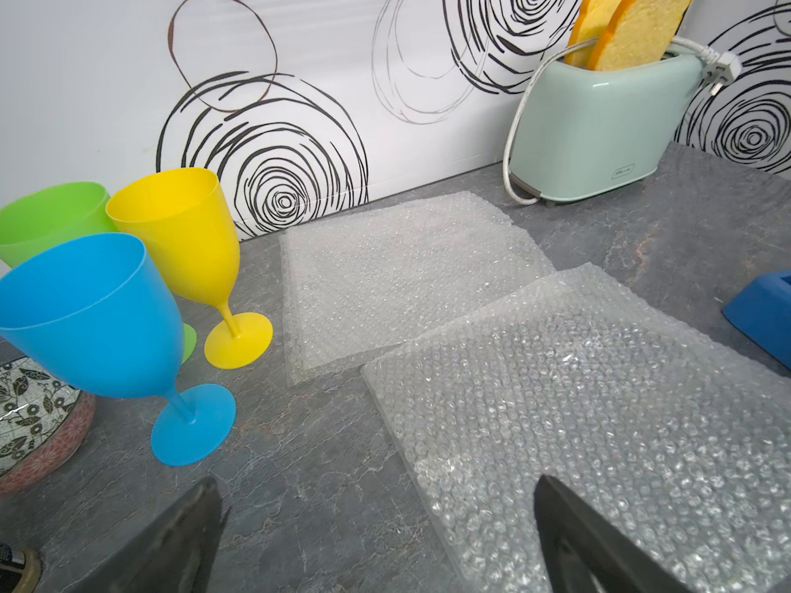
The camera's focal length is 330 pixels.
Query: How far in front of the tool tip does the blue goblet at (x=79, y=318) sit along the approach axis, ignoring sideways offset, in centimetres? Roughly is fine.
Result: 9 cm
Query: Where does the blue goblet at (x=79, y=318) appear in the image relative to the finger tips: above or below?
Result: above
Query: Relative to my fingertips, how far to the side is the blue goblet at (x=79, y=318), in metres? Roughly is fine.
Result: 0.15 m to the left
